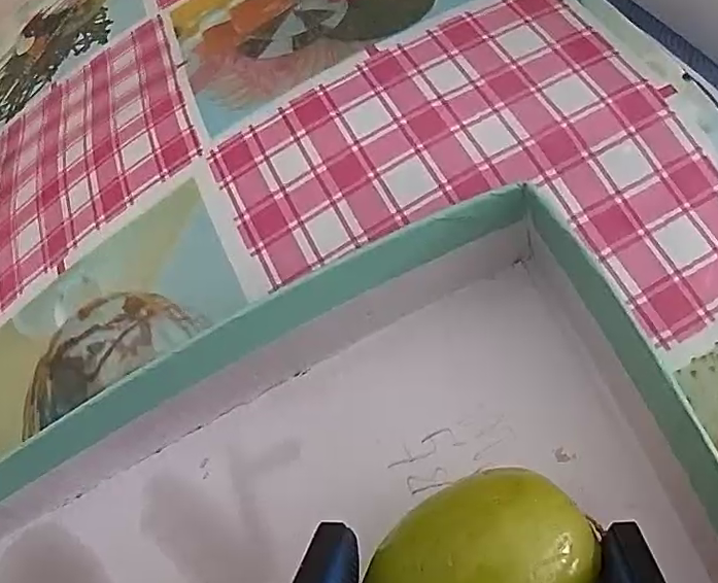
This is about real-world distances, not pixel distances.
Prompt: how far away is pixel x=555, y=566 from pixel x=602, y=148
Response: approx. 0.113 meters

Prompt: Now find how far pixel x=181, y=31 is from pixel x=1, y=24.
Response: approx. 0.187 meters

Prompt: So how far away from us is pixel x=660, y=166 in this picture?
Response: approx. 0.154 meters

Prompt: If you stretched a string from pixel x=352, y=56 straight to pixel x=660, y=166, how long would it be?
Response: approx. 0.102 meters

Prompt: Which is the far one, pixel x=123, y=94 or pixel x=352, y=56?
Response: pixel x=123, y=94

Prompt: From the camera, how far is pixel x=1, y=24?
Response: approx. 0.332 meters

Prompt: Looking at this photo, what's the depth of pixel x=555, y=566?
Response: approx. 0.092 meters

